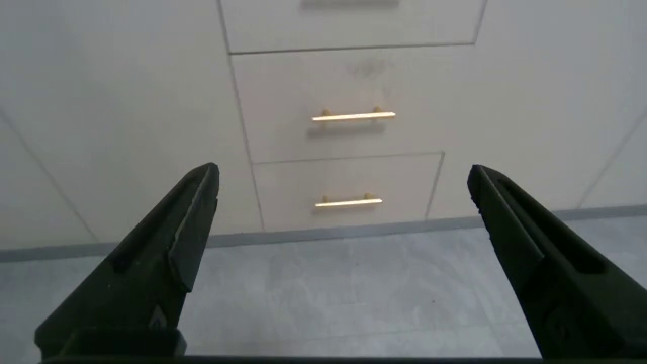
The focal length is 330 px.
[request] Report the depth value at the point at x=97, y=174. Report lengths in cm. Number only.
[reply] 59.7
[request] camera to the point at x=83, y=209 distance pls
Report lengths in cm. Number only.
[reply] 65.2
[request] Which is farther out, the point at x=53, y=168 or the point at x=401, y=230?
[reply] point at x=401, y=230
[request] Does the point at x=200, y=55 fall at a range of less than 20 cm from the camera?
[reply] No.
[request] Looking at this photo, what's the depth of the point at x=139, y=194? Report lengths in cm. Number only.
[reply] 63.8
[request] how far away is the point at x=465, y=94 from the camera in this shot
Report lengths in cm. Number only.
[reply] 54.7
